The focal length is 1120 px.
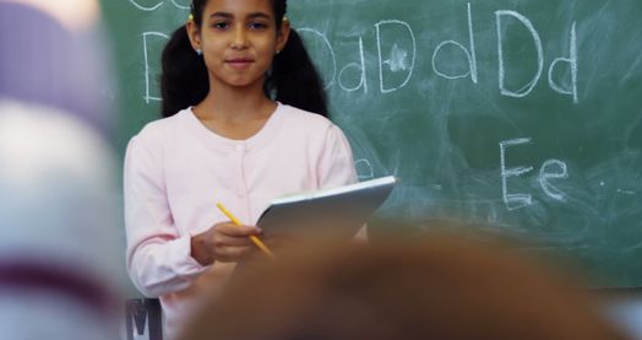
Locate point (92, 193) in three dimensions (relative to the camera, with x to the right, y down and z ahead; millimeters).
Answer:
(-46, 5, 220)

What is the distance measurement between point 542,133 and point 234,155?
2.94 ft

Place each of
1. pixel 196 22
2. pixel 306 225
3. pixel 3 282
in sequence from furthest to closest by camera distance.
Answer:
pixel 196 22, pixel 306 225, pixel 3 282

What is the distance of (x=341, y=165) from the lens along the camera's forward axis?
2.45 meters

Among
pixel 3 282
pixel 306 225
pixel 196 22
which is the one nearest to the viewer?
pixel 3 282

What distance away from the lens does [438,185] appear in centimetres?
294

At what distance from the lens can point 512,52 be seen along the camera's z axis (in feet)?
9.58

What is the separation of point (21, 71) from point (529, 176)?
2758mm

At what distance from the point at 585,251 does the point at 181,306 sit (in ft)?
3.54

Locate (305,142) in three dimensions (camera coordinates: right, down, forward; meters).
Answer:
(-0.03, -0.06, 2.43)

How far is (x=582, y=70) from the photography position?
289 cm

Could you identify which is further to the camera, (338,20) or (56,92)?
(338,20)

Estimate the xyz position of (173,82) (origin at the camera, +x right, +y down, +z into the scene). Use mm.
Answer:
(-364, -215, 2732)

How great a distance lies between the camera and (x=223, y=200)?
2.38 metres

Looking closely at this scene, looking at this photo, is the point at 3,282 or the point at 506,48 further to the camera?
the point at 506,48

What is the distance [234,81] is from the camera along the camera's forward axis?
247 centimetres

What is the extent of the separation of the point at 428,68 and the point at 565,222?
520 millimetres

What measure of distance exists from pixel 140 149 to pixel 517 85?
1.04m

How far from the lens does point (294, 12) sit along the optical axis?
2.96 meters

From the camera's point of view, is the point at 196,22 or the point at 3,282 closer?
the point at 3,282

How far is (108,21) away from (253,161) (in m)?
0.83

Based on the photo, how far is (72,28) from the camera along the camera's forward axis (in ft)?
0.74

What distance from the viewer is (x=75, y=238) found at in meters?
0.21
